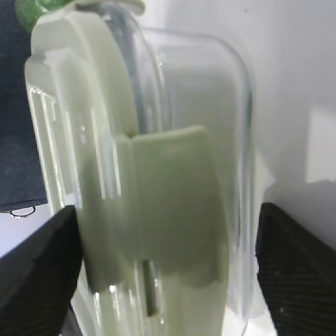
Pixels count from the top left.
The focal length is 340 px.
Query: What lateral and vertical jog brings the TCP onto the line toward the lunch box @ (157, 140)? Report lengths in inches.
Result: 0.1 inches to the left, 1.7 inches up
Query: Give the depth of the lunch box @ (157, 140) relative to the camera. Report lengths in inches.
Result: approximately 3.2 inches
